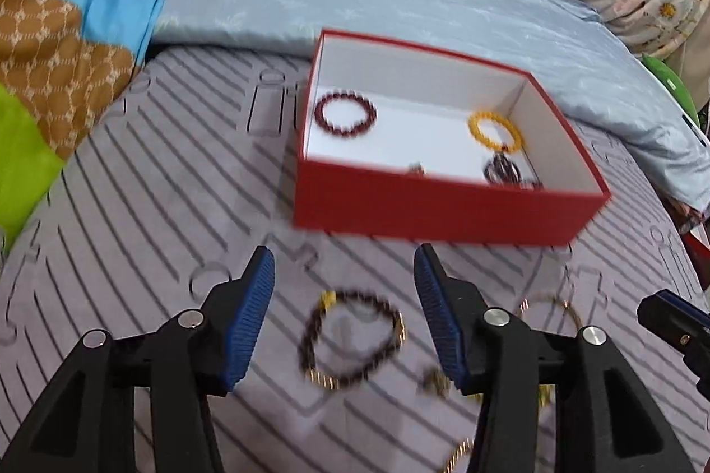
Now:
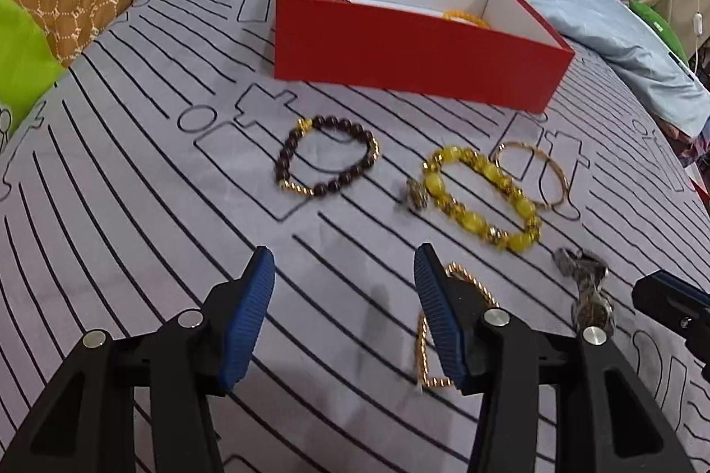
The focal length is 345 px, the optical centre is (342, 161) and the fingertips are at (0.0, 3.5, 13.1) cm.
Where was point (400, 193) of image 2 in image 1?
[424, 375]
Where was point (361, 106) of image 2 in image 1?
[385, 266]
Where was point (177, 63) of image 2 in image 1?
[181, 194]
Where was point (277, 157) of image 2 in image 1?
[300, 341]
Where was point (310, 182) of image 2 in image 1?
[336, 370]
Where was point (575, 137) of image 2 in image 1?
[595, 269]
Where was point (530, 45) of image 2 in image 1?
[566, 197]
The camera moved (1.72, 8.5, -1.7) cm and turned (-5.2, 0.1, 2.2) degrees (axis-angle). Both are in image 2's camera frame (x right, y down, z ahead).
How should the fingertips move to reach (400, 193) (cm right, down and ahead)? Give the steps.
In image 1: (424, 375)
Lens distortion: too large to triangulate
Estimated depth ≈ 19.1 cm
Right of the camera = (x - centre x) * depth / focal length = (400 - 342) * 19.1 / 345 = 3.2 cm
Down from the camera = (y - centre y) * depth / focal length = (193 - 161) * 19.1 / 345 = 1.8 cm
From the fingertips = (right, down, depth) - fingertips = (3.2, 1.8, 19.1) - (0.0, 3.5, 13.1) = (3.2, -1.7, 6.0) cm
Would closing now pinch that exact spot? no
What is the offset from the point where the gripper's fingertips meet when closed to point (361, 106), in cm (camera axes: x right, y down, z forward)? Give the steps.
In image 1: (385, 266)
Lens distortion: small
Without the rotation = (385, 266) rotated by (5.2, -0.1, -2.2) degrees = (387, 231)
Parallax in y = 231 - 106 = 125 px
Pixels from centre = 231 - 161 = 70 px
Depth = (focal length * move down - pixels from centre * move ahead) / parallax = (345 * 8.5 - 70 * (-1.7)) / 125 = (2932.5 - (-119)) / 125 = 3051.5 / 125 = 24.4 cm
Right of the camera = (x - centre x) * depth / focal length = (361 - 342) * 24.4 / 345 = 1.3 cm
Down from the camera = (y - centre y) * depth / focal length = (106 - 161) * 24.4 / 345 = -3.9 cm
From the fingertips = (right, down, depth) - fingertips = (1.3, -3.9, 24.4) - (0.0, 3.5, 13.1) = (1.3, -7.4, 11.3) cm
Would closing now pinch that exact spot? no
